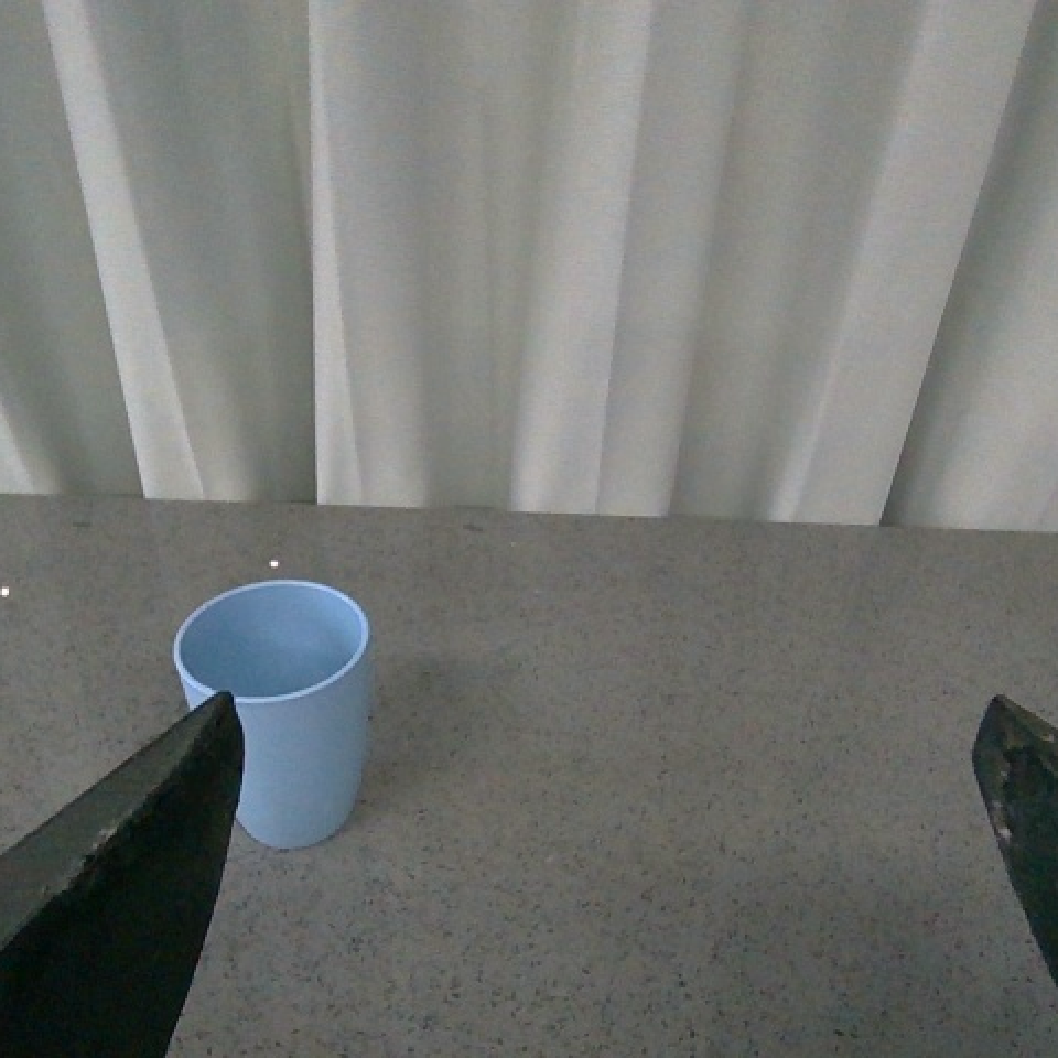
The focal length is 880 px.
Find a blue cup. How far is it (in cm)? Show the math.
Location: (287, 644)
Opposite edges: (252, 585), (334, 832)
Span in pixels = sqrt((334 - 252)^2 + (832 - 585)^2) = 260 px
True span ≈ 11.9 cm
Distance from the camera = focal length * true span / span in pixels = 880 * 11.9 / 260 = 40.3 cm
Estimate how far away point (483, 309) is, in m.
0.625
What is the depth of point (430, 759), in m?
0.454
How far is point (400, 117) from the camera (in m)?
0.518
